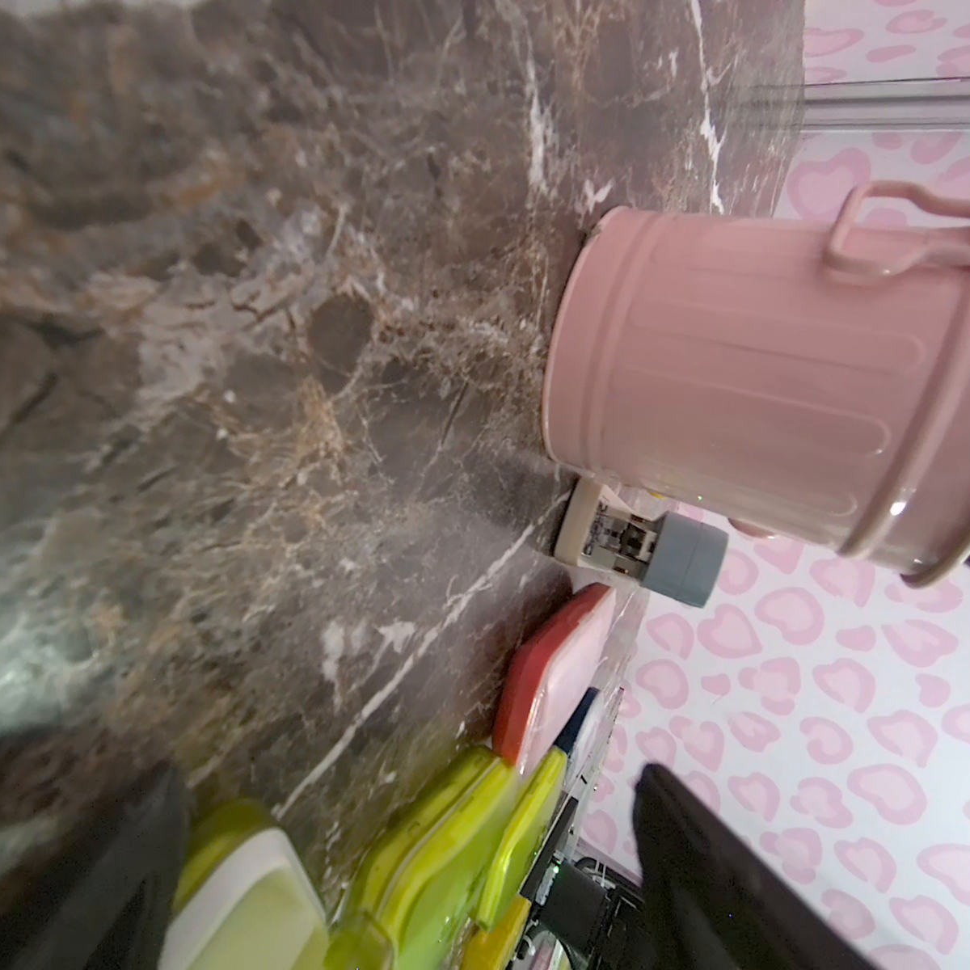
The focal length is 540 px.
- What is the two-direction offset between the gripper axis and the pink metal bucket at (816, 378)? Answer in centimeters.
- 10.6 cm right; 4.7 cm up
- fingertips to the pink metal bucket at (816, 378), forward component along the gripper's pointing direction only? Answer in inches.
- 2.9 in
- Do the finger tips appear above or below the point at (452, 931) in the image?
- above
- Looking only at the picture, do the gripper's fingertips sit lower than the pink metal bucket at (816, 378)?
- yes
